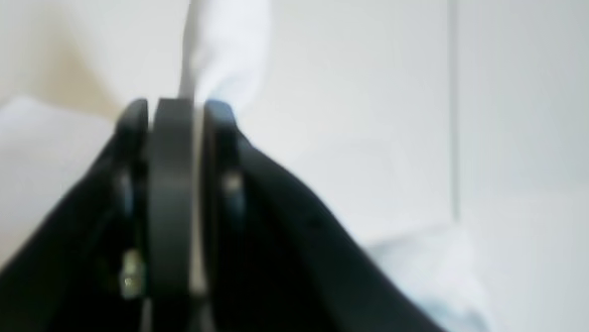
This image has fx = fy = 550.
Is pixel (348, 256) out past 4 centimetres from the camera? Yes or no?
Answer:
Yes
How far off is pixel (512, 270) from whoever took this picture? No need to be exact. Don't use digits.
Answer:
Twenty-six centimetres
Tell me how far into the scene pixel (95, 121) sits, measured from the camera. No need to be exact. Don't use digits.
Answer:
Twenty-two centimetres
